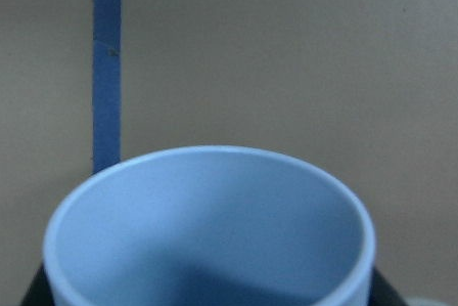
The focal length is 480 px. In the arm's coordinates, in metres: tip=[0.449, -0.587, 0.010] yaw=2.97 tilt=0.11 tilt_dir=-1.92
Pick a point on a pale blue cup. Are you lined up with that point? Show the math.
Pale blue cup: pixel (188, 239)
Spot straight below the gripper: (199, 260)
Offset right in the image ≈ -0.003 m
Offset up in the image ≈ 0.008 m
Image right, in the arm's axes = (cos(yaw), sin(yaw)) = (cos(2.97), sin(2.97)) = (-0.985, 0.171)
Image up, in the arm's axes = (-sin(yaw), cos(yaw)) = (-0.171, -0.985)
Move = offset right · image right + offset up · image up = -0.003 · (-0.985, 0.171) + 0.008 · (-0.171, -0.985) = (0.002, -0.008) m
New position = tip + move = (0.449, -0.587) + (0.002, -0.008) = (0.451, -0.595) m
Distance to move = √(0.002² + (-0.008)²) = 0.008 m
Lined up (within 0.02 m)? 0.008 < 0.02, so yes
